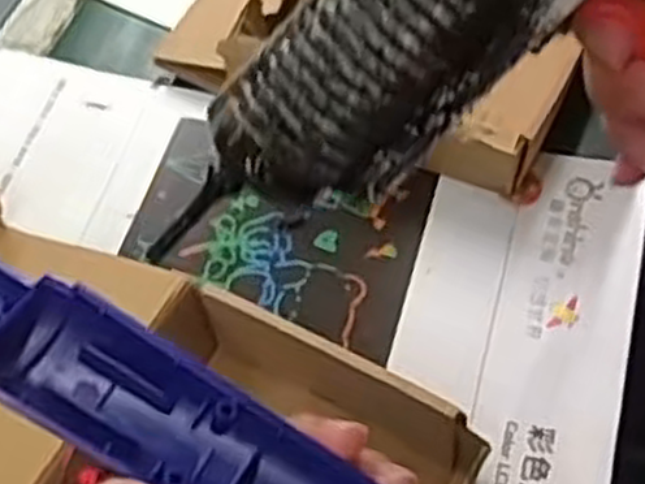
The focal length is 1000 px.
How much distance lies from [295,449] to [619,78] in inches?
5.48

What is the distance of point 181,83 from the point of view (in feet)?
1.834

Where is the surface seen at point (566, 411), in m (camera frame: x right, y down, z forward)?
(0.110, 0.077, 0.443)

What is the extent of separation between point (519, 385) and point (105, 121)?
26.4 centimetres

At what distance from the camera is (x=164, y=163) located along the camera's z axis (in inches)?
21.27

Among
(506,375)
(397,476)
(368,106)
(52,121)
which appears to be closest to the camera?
(368,106)

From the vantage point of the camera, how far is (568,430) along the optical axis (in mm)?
439

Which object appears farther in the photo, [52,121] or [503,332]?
[52,121]

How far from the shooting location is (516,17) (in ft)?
0.785

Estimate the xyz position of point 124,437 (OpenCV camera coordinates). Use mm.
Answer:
(-54, 54, 288)

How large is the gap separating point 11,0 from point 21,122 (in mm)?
113

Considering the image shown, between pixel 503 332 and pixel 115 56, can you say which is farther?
pixel 115 56

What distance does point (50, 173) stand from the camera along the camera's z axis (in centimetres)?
53.7

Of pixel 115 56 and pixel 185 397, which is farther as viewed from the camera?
pixel 115 56

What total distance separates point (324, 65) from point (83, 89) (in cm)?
35.1

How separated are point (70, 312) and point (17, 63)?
1.037 feet

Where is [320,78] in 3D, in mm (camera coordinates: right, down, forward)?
(0, -39, 242)

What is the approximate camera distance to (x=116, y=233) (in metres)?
0.519

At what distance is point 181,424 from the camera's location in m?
0.303

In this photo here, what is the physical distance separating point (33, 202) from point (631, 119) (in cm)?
34.7

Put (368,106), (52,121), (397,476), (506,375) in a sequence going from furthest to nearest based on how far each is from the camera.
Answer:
(52,121) → (506,375) → (397,476) → (368,106)

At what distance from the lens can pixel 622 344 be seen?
1.493ft

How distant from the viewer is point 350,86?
0.242 metres
